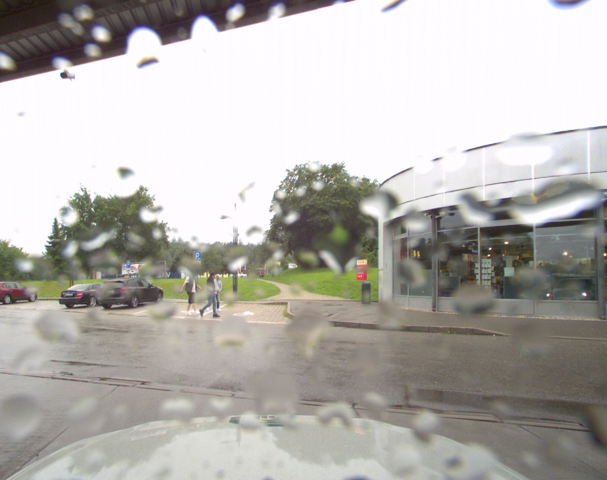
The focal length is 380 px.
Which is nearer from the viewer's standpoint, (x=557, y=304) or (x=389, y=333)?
(x=389, y=333)

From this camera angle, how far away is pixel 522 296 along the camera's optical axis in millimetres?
13093

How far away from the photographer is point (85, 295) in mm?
19951

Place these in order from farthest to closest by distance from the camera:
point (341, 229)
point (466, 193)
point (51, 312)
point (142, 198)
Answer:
point (142, 198) > point (341, 229) > point (51, 312) > point (466, 193)

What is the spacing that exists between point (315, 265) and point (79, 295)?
30.5 metres

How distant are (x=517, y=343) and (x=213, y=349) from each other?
655cm

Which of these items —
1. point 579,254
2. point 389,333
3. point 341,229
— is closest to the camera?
point 389,333

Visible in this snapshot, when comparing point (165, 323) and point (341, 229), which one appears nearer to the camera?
point (165, 323)

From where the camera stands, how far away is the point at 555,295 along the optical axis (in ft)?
42.2

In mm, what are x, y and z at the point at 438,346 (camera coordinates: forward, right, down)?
(8173, 2770, 2204)

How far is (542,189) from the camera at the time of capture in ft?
40.7

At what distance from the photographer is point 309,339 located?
8.77 metres

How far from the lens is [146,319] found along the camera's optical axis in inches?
531

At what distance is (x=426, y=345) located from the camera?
8202mm

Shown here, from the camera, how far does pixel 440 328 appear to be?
33.0ft

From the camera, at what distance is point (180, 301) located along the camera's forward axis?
22083 millimetres

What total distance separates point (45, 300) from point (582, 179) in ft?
114

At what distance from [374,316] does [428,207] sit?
4.88 metres

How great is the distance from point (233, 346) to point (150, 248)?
49388 millimetres

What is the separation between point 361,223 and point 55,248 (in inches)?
1458

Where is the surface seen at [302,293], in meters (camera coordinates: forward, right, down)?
(24.07, -0.14, 3.37)

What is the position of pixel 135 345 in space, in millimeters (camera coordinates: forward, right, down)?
(7862, -3755, 2317)

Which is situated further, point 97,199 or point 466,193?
point 97,199
